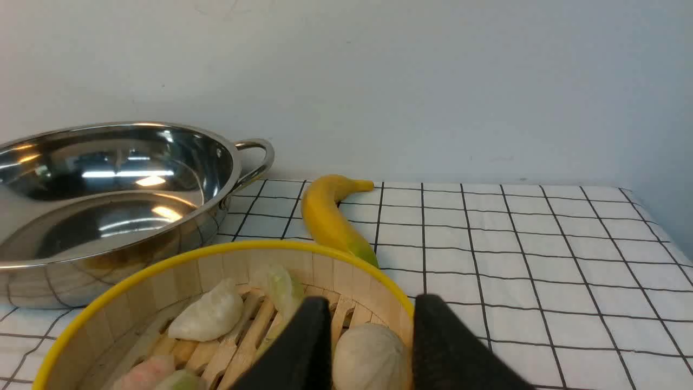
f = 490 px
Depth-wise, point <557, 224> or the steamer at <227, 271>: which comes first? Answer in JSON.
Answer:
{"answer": "steamer at <227, 271>"}
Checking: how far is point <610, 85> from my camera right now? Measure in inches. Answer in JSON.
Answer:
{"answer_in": 21.5}
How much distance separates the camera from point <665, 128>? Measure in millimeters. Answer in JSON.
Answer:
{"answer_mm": 568}
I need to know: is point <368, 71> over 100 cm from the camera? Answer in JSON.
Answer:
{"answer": false}
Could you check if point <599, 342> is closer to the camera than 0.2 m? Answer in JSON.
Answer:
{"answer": false}
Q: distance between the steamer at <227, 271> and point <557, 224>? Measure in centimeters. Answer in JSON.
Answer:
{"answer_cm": 34.7}
